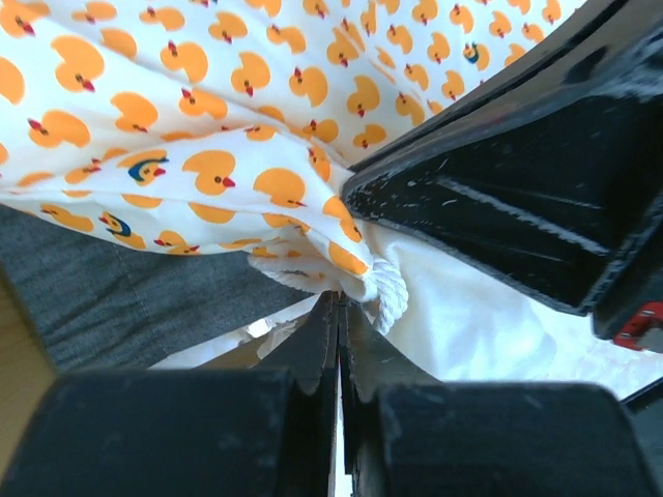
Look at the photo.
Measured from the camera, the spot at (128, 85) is 13.5 centimetres away.
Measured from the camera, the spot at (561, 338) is 39.1 centimetres away.
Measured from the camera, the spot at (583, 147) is 9.3 centimetres away.
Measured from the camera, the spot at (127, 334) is 21.8 centimetres away.
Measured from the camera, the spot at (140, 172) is 11.8 centimetres away.
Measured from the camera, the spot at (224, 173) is 11.8 centimetres away.
